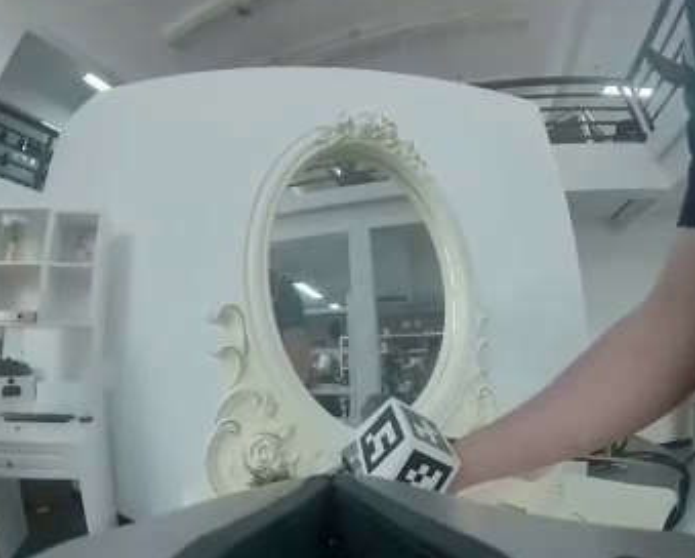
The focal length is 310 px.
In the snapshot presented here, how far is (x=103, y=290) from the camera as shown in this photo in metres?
1.464

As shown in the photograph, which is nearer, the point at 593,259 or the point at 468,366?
the point at 468,366

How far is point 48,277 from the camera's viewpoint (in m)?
1.190

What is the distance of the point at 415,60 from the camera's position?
14.883ft

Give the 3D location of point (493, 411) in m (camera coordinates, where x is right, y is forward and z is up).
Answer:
(0.366, 0.689, -0.315)

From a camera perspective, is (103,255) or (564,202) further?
(103,255)

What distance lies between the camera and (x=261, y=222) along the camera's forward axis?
0.490 metres

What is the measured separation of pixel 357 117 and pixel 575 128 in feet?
11.365

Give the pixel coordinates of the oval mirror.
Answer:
[361,294]

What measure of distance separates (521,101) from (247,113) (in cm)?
133.1

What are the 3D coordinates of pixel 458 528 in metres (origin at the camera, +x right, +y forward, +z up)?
(0.027, 0.056, -0.056)

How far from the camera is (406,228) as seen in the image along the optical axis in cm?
80.7

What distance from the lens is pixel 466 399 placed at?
66.0 centimetres

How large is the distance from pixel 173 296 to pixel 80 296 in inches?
21.37

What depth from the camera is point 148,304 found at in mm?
1487

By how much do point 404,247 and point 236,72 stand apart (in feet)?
5.589

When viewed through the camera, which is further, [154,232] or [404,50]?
[404,50]

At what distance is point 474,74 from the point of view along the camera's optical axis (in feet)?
14.235
